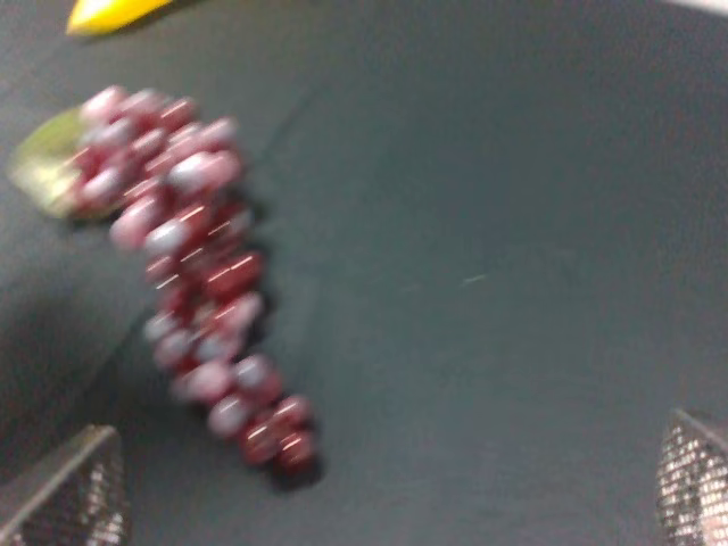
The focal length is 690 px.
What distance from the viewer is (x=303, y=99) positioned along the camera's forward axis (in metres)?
0.516

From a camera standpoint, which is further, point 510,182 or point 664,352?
point 510,182

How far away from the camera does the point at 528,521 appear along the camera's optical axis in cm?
34.4

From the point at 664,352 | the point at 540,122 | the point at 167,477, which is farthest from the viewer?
the point at 540,122

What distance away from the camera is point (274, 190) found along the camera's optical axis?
466 millimetres

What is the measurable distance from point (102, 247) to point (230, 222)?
0.304 feet

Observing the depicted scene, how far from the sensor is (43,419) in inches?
14.74

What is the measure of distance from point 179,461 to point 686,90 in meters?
0.442

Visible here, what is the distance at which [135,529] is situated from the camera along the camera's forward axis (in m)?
0.342

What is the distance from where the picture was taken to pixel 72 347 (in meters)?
0.399

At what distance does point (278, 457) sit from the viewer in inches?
14.08

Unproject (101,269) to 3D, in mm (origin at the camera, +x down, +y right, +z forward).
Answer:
(-3, -162, 429)

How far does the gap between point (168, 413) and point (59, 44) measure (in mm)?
333

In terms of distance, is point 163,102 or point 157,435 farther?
point 163,102

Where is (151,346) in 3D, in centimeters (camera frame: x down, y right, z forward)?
(4.1, -12.2, 39.9)

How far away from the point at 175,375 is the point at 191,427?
1.26 inches

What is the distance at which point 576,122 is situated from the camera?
0.505m

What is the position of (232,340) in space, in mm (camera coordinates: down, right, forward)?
(36, -71, 369)

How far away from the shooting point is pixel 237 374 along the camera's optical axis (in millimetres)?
359

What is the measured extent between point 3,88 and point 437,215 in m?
0.334

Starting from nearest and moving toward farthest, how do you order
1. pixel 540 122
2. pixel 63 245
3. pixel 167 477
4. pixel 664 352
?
1. pixel 167 477
2. pixel 664 352
3. pixel 63 245
4. pixel 540 122

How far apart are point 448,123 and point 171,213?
0.217 meters

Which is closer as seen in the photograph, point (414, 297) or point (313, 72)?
point (414, 297)
